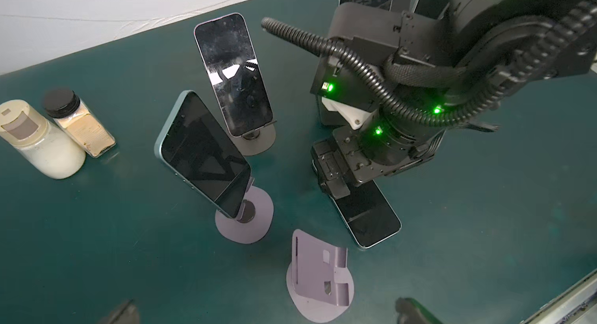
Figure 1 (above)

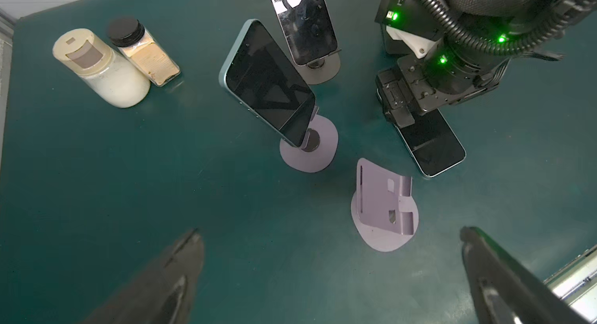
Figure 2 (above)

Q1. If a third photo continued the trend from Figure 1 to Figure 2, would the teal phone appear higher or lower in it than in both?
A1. higher

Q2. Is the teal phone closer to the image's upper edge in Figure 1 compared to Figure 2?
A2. no

